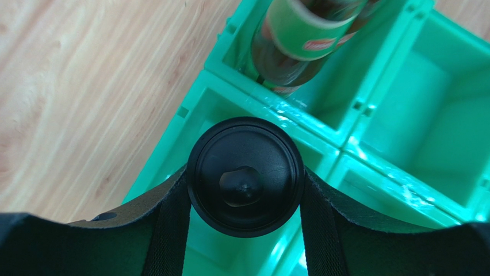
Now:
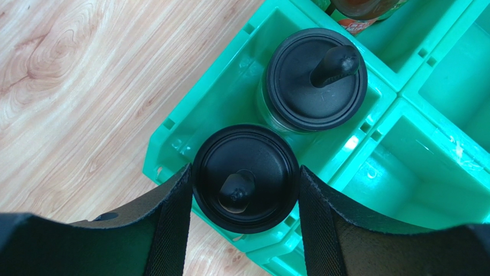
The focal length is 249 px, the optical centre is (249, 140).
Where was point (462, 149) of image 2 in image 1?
[411, 192]
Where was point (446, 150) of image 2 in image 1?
[395, 195]
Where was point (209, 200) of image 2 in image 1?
moved
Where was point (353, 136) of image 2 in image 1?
hidden
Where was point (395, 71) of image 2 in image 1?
[335, 128]
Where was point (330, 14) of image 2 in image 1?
[262, 83]
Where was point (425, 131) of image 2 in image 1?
[373, 181]
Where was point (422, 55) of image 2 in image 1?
[358, 107]
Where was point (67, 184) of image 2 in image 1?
out of view
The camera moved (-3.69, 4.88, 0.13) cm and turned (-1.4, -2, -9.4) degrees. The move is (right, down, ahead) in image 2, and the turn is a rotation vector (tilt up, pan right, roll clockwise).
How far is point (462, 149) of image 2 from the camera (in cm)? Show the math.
In image 1: (411, 192)
Lens distortion: small
Without the rotation = (411, 192) rotated by (1.4, 2, 9.4) degrees = (412, 214)
Parallax in y = 214 − 149 = 65 px
Pixels from centre = 214 − 140 = 74 px
Depth = (focal length × move down − pixels from centre × move ahead) / parallax = (249 × 4.88 − 74 × 0.13) / 65 = (1215.12 − 9.62) / 65 = 1205.5 / 65 = 18.5 cm
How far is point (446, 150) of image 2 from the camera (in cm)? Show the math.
In image 1: (395, 195)
Lens distortion: small
Without the rotation = (395, 195) rotated by (1.4, 2, 9.4) degrees = (395, 214)
Parallax in y = 214 − 150 = 64 px
Pixels from centre = 214 − 140 = 74 px
Depth = (focal length × move down − pixels from centre × move ahead) / parallax = (249 × 4.88 − 74 × 0.13) / 64 = (1215.12 − 9.62) / 64 = 1205.5 / 64 = 18.8 cm
